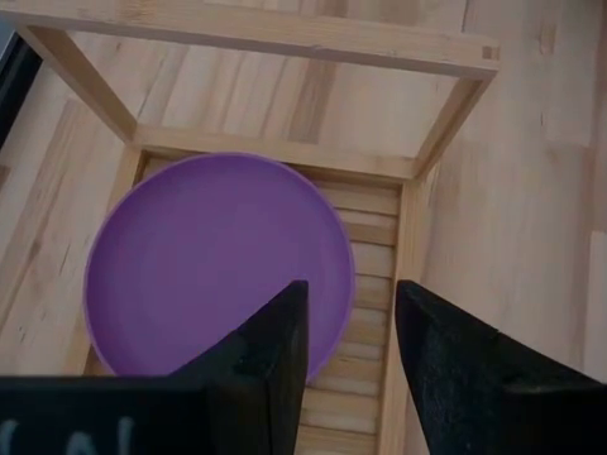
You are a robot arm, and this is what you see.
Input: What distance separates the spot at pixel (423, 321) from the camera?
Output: roughly 0.084 meters
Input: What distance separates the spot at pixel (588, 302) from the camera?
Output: roughly 0.328 meters
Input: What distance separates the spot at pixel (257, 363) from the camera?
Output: roughly 0.064 meters
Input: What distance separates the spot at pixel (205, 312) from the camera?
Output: roughly 0.314 meters
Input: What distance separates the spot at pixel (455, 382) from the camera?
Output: roughly 0.070 meters
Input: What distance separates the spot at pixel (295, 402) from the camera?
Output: roughly 0.086 meters
